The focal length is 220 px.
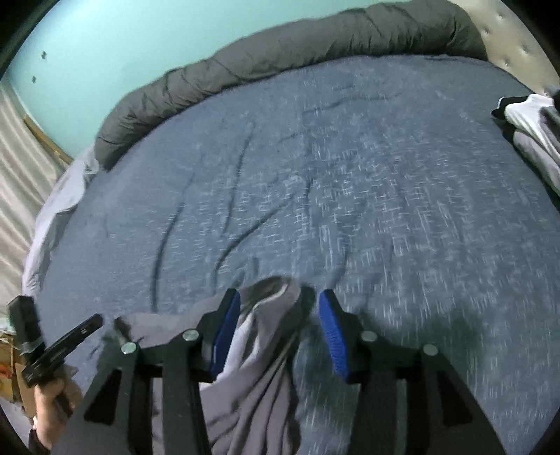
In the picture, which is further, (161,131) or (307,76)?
(161,131)

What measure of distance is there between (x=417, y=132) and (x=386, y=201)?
150 mm

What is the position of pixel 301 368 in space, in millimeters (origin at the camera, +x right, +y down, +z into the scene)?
(18, 107, 160)

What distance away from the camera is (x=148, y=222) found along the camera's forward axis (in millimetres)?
345

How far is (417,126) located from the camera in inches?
9.62

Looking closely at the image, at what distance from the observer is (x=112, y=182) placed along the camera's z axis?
0.621 meters

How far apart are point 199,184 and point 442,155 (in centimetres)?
37.5

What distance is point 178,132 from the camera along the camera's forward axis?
0.556 meters

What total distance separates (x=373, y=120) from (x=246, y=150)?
0.222 metres

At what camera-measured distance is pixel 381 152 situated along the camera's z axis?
0.243 m

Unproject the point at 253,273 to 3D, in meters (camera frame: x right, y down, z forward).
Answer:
(-0.027, 0.033, 0.220)

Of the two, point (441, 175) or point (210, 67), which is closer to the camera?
point (441, 175)

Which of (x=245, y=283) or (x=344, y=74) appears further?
(x=344, y=74)

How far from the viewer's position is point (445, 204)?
0.178m

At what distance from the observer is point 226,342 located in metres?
0.086

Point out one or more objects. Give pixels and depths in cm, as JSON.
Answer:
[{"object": "grey garment", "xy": [256, 350], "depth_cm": 17.2}]

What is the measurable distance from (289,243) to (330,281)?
0.060m

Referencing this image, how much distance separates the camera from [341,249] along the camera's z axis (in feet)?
0.658
